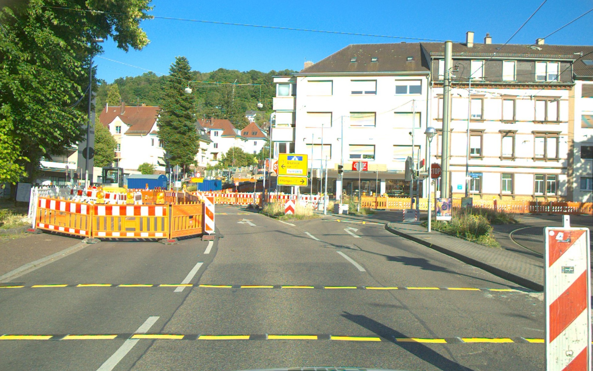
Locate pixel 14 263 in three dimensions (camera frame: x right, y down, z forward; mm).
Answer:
(-5774, 1555, 10042)

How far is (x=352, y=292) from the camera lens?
7.51m

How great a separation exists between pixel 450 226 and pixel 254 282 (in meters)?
12.0

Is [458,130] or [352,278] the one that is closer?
[352,278]

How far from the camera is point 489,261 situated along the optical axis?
1062cm

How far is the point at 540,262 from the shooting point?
11171mm

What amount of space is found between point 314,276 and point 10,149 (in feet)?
40.0

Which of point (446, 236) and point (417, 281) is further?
point (446, 236)

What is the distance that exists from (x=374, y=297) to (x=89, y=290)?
169 inches

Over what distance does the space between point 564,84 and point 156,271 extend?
46884 mm

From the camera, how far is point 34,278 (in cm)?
871

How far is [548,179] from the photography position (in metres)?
46.5

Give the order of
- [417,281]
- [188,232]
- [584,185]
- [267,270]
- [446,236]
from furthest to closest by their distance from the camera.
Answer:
[584,185] → [446,236] → [188,232] → [267,270] → [417,281]

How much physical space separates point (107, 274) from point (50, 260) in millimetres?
2591

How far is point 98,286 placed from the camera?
7.89 meters

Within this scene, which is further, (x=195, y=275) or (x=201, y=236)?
(x=201, y=236)

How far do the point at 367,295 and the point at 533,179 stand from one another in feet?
145

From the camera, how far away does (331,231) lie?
19.4m

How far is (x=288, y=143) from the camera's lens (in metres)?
50.0

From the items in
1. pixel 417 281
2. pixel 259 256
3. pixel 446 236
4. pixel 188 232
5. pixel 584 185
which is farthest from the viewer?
pixel 584 185

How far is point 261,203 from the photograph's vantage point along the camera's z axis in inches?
1443

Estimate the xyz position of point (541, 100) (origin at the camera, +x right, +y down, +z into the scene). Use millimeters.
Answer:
(22465, -7290, 46682)

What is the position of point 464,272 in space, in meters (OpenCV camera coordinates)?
(3.20, 1.68, 9.77)
